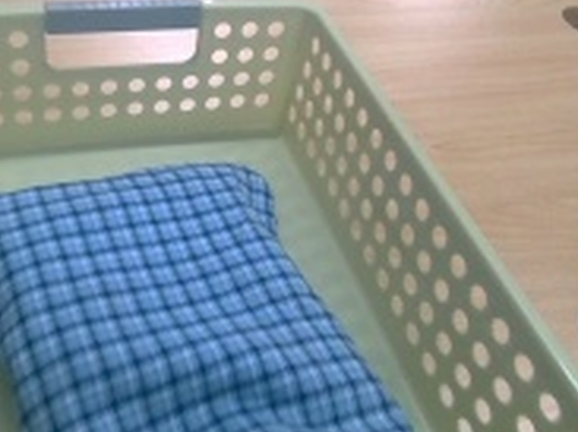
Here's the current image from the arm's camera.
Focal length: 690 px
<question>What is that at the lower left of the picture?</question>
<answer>It is a folded blue checked cloth.</answer>
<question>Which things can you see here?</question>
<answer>A green basket, a blue checked cloth, and a wood-look surface.</answer>
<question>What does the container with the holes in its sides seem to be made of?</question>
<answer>Plastic.</answer>
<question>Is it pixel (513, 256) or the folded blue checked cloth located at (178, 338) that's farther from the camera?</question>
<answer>Pixel (513, 256) is further.</answer>
